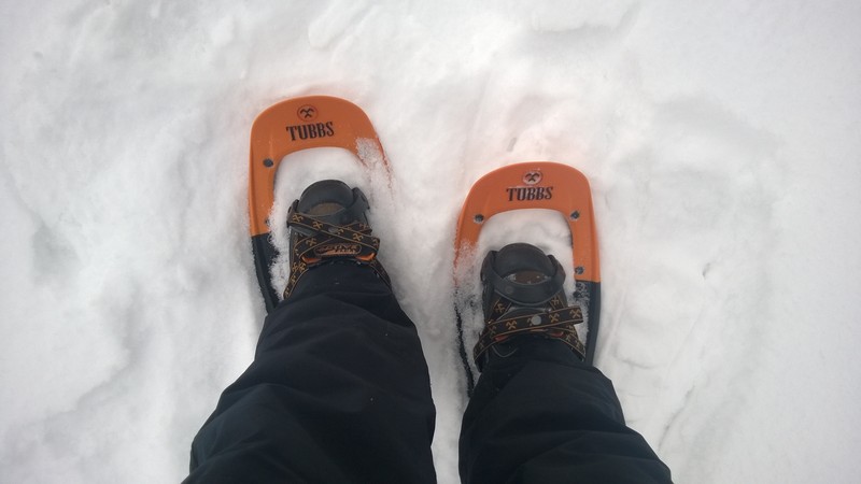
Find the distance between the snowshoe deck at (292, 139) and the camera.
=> 32.9 in
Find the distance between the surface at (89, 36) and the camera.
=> 30.0 in
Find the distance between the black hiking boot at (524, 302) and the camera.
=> 31.6 in
